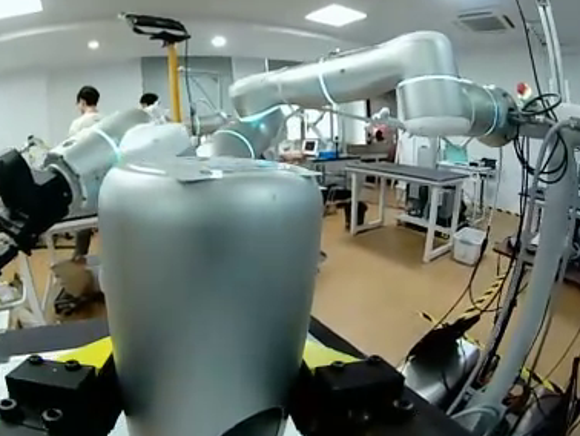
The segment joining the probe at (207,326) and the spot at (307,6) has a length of 4.2 m.
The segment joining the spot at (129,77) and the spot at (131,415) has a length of 5.3 m.
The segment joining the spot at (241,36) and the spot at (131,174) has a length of 4.8 m.
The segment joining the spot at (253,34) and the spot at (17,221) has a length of 4.6 m.
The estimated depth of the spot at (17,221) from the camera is 0.3 m.
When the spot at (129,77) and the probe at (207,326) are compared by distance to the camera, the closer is the probe at (207,326).
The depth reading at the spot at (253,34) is 4.1 m.
